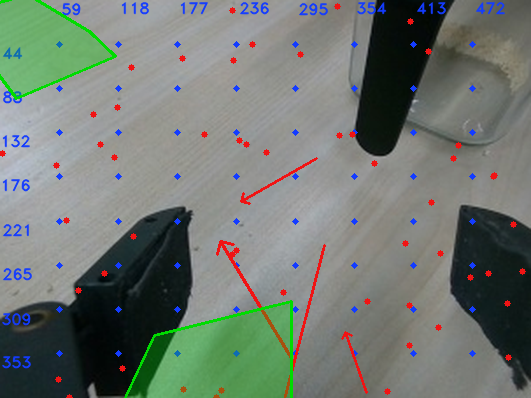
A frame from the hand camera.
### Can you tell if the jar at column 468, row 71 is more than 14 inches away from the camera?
No.

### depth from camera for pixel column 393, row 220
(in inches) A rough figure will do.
6

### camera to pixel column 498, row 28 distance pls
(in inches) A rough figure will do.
8

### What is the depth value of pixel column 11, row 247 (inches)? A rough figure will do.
6

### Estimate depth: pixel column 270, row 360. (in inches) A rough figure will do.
5

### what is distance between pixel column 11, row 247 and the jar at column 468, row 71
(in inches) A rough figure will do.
8

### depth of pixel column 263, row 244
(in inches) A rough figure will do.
5

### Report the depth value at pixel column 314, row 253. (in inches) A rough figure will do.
5

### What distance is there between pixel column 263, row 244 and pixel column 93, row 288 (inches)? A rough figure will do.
3

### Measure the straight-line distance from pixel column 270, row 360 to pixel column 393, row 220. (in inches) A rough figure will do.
3

